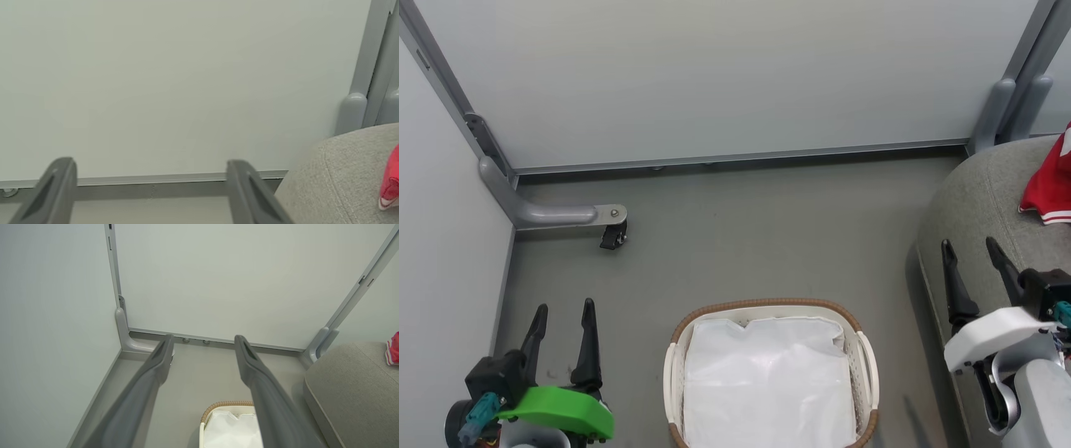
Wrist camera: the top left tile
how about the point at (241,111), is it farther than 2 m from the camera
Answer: No
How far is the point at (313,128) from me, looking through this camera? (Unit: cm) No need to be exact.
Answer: Roughly 69 cm from the viewpoint.
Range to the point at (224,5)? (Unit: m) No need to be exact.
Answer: Looks like 0.57 m.
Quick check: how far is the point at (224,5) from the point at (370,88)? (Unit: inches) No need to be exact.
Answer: It's about 11 in.
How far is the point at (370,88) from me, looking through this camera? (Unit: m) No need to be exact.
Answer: I'd estimate 0.66 m.
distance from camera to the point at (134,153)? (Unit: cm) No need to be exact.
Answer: It's 69 cm away.
